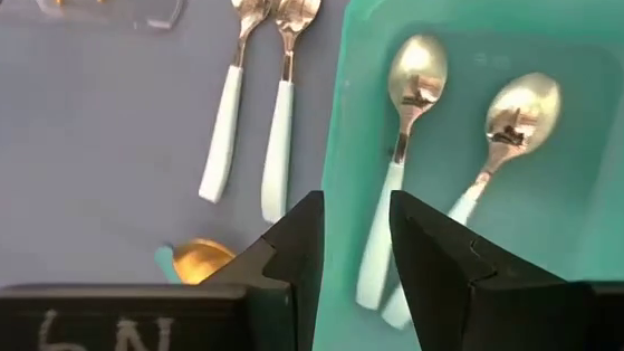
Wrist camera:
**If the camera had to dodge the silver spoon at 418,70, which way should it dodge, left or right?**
Left

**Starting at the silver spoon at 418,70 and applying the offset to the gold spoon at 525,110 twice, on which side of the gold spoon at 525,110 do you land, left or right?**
Right

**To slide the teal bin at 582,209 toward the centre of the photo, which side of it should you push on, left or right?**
Right

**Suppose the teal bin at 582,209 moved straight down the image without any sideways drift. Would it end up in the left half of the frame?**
No

